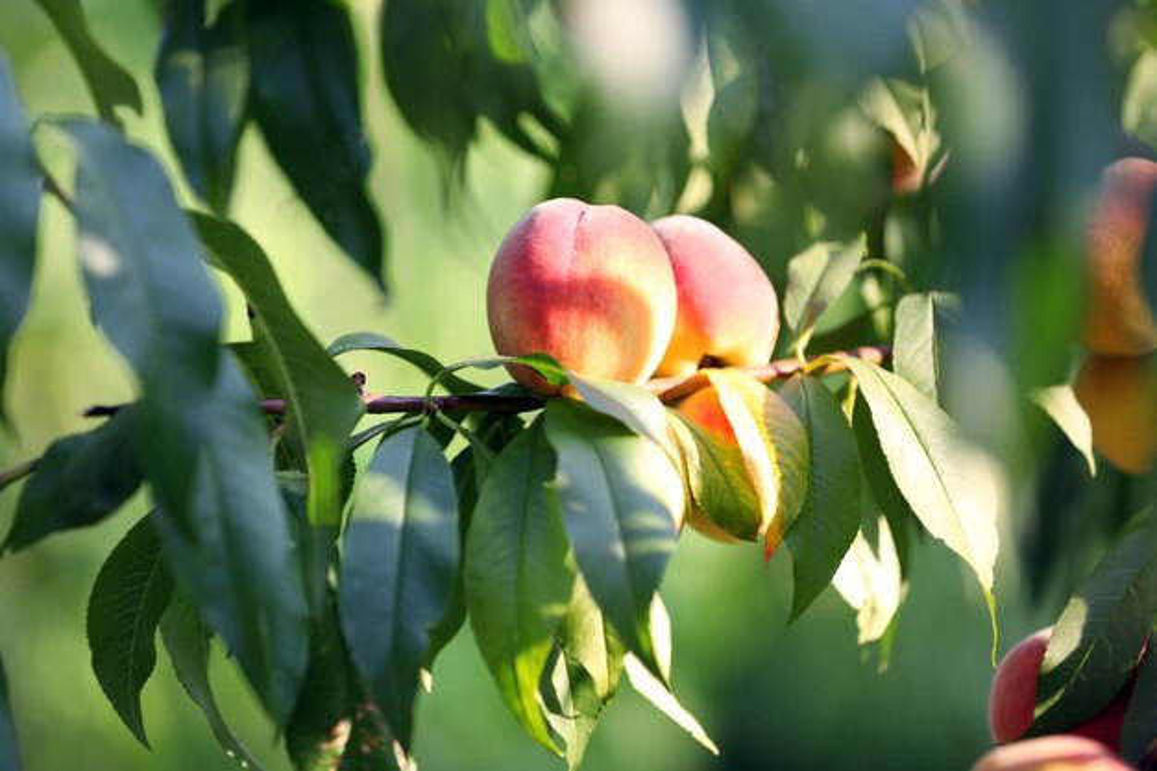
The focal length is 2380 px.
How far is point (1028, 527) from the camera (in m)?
0.554
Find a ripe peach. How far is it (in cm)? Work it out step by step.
Position in the image: (581, 293)
Opposite edges: (496, 257), (673, 328)
Size in the image = sqrt((673 - 496)^2 + (328 - 257)^2) = 191 px
Real size ≈ 6.6 cm
Depth = focal length * real size / size in the image = 2380 * 6.6 / 191 = 82.2 cm
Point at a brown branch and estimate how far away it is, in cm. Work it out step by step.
Position in the image: (536, 402)
Opposite edges: (82, 413), (886, 363)
Size in the image = sqrt((886 - 82)^2 + (413 - 363)^2) = 806 px
Real size ≈ 28.2 cm
Depth = focal length * real size / size in the image = 2380 * 28.2 / 806 = 83.3 cm
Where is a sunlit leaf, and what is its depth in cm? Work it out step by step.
Position in the image: (150, 302)
Opposite edges: (106, 128), (187, 527)
Size in the image = sqrt((187 - 106)^2 + (527 - 128)^2) = 407 px
Real size ≈ 10.3 cm
Depth = focal length * real size / size in the image = 2380 * 10.3 / 407 = 60.2 cm
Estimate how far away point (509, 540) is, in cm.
72.3
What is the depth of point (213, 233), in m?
0.708
